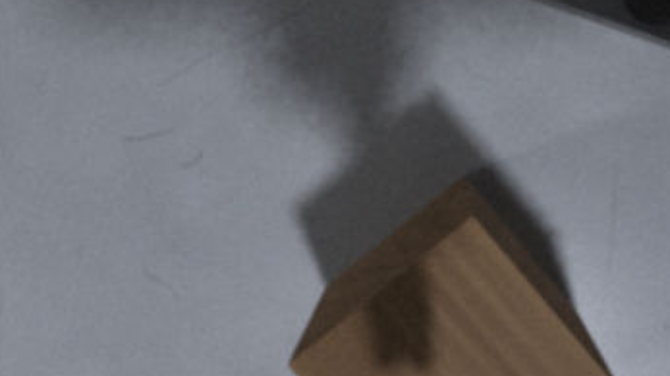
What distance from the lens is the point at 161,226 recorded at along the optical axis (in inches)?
7.54

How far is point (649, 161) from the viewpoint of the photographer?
169 mm

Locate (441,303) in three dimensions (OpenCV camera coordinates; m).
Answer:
(0.021, 0.022, 0.135)

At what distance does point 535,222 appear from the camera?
0.177m

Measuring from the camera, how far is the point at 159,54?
183mm

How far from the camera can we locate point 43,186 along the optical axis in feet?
0.636

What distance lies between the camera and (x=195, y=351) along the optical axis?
0.645 feet

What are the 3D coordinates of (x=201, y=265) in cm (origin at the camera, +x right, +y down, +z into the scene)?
(-3.5, 2.0, 19.2)

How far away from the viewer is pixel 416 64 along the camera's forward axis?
174 millimetres

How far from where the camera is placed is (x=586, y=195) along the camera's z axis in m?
0.173
